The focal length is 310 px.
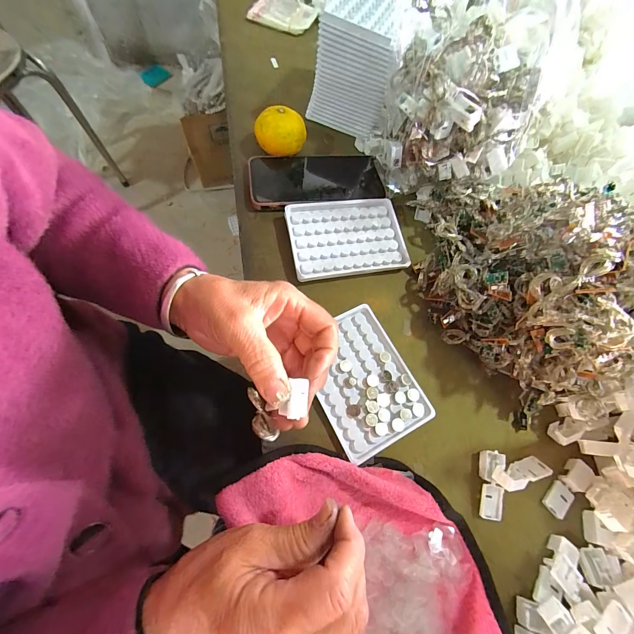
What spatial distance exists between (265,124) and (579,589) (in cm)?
53.8

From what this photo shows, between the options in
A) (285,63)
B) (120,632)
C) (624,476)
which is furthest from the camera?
(285,63)

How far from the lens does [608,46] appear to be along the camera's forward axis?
452mm

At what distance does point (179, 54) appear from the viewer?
142.9cm

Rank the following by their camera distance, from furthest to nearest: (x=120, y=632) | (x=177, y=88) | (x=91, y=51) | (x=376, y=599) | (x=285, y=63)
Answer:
1. (x=177, y=88)
2. (x=91, y=51)
3. (x=285, y=63)
4. (x=376, y=599)
5. (x=120, y=632)

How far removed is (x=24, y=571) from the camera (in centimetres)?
20.8

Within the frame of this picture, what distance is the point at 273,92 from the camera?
46.7 centimetres

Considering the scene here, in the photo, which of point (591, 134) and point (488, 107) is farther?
point (591, 134)

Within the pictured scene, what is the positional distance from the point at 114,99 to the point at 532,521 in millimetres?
1760

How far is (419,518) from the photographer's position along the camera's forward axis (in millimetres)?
259

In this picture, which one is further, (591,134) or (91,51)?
(91,51)

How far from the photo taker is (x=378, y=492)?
24.6 centimetres

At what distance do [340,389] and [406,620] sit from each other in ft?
0.574

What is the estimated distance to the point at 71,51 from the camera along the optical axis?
117.6cm

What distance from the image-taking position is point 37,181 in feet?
0.765

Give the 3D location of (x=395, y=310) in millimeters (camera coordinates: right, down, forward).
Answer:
(86, -8, 338)

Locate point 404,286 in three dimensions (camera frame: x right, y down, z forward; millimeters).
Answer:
(100, -35, 351)

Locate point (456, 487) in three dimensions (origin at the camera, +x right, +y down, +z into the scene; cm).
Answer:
(12.5, 15.2, 27.5)

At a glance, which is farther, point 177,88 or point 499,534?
point 177,88

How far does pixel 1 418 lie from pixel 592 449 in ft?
1.529

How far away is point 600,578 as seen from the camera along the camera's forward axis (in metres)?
0.252

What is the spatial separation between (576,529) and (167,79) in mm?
2074
